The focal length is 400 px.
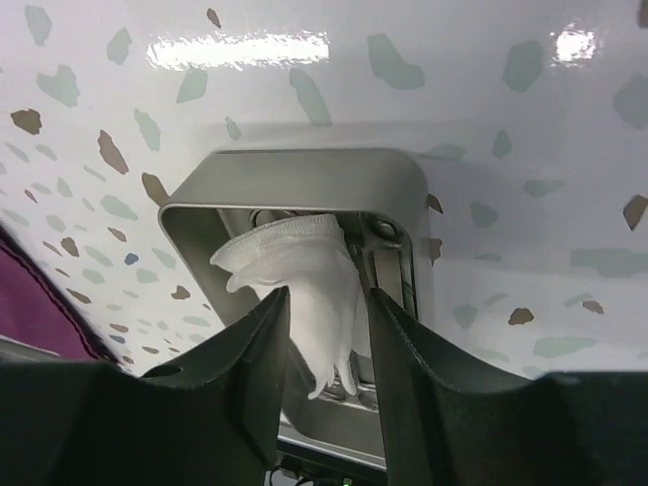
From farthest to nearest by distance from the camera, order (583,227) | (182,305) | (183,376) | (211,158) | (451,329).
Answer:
(182,305) > (451,329) > (211,158) > (583,227) > (183,376)

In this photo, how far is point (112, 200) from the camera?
0.623 feet

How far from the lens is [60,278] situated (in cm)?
27.7

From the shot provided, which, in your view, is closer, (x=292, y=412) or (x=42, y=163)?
(x=42, y=163)

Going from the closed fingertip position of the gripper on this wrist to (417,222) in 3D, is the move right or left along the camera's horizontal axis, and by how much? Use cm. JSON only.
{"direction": "right", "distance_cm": 2.6}

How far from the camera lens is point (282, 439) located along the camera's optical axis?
1.259ft

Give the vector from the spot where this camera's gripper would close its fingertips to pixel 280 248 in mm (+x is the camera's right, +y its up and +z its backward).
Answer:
(-17, 18, 5)

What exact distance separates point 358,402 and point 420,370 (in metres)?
0.20

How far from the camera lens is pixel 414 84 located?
0.351ft

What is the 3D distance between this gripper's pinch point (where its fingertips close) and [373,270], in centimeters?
2.3

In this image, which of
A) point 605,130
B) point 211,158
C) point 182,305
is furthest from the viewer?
point 182,305

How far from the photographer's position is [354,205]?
10.5cm

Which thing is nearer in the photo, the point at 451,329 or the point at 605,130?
the point at 605,130

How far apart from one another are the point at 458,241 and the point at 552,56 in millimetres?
65

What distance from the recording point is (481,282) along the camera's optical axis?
152 millimetres

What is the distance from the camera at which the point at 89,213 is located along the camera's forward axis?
0.669ft

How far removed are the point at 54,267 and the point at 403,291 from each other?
243mm

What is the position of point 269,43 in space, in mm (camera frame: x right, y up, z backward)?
(-17, 58, -111)

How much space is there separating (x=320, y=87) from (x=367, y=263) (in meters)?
0.07

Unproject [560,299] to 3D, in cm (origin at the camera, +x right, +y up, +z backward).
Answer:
(8.4, -1.8, -14.5)

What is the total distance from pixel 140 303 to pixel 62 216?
7.6 centimetres

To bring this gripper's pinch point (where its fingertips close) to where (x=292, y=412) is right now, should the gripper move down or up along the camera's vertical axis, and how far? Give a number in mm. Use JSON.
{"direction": "down", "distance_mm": 84}

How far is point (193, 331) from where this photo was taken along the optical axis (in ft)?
0.88

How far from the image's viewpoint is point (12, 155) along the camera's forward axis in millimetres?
188

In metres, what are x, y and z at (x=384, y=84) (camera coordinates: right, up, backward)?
(0.014, 0.046, -0.110)

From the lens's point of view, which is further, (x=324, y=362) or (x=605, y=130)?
(x=324, y=362)

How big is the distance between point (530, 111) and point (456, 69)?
0.88 inches
